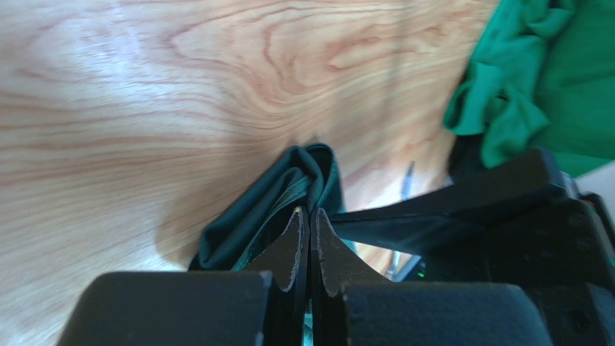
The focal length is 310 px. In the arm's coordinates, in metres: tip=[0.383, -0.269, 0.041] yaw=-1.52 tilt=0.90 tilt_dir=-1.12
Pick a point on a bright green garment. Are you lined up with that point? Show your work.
Bright green garment: pixel (532, 100)
Spot straight below the gripper: (283, 200)
Error right in the picture ≈ 0.432 m
Error up in the picture ≈ -0.045 m (measured in the arm's xy plane; from this camera angle, the point appears above the landing spot)
Picture right, in the arm's axes = (cos(yaw), sin(yaw)) = (cos(-1.52), sin(-1.52)) = (0.051, -0.999)
Picture up, in the arm's axes = (-sin(yaw), cos(yaw)) = (0.999, 0.051)
Move = error right × picture right + error up × picture up = 0.432 × (0.051, -0.999) + (-0.045) × (0.999, 0.051) = (-0.023, -0.434) m
Goal = tip + move = (0.383, -0.269) + (-0.023, -0.434) = (0.360, -0.703) m
Distance to move = √((-0.023)² + (-0.434)²) = 0.435 m
Lined up (within 0.02 m)? 0.435 ≥ 0.02, so no
